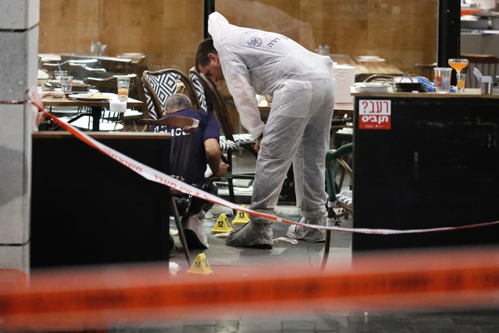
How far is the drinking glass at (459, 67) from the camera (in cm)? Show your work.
Endpoints: (447, 63), (468, 63)
Actual span ≈ 16.0 cm
Span in the image = 468 − 447 = 21 px
Focal length ≈ 1740 px
Distance = focal length × actual span / span in the image = 1740 × 16.0 / 21 = 1325.7 cm
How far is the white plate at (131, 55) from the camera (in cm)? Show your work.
Endpoints: (121, 54), (145, 55)
Actual span ≈ 26.0 cm
Span in the image = √((145 − 121)² + (55 − 54)²) = 24 px
Distance = focal length × actual span / span in the image = 1740 × 26.0 / 24 = 1885.0 cm
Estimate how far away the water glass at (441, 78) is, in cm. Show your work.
Endpoints: (443, 67), (443, 93)
Actual span ≈ 17.7 cm
Span in the image = 93 − 67 = 26 px
Distance = focal length × actual span / span in the image = 1740 × 17.7 / 26 = 1184.5 cm
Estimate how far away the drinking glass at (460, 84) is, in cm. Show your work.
Endpoints: (461, 73), (461, 92)
Actual span ≈ 14.6 cm
Span in the image = 92 − 73 = 19 px
Distance = focal length × actual span / span in the image = 1740 × 14.6 / 19 = 1337.1 cm
